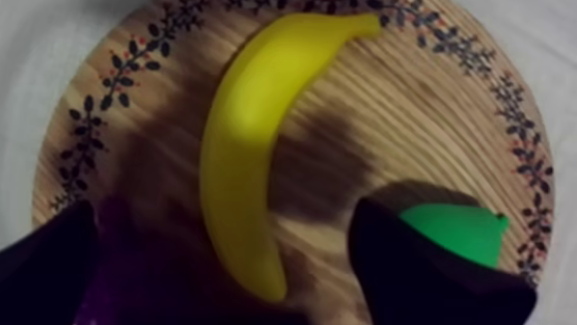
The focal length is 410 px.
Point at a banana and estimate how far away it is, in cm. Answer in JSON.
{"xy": [290, 52], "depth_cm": 16.9}
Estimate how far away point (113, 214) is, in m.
0.176
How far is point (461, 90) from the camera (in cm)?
18.9
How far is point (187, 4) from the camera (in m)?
0.195
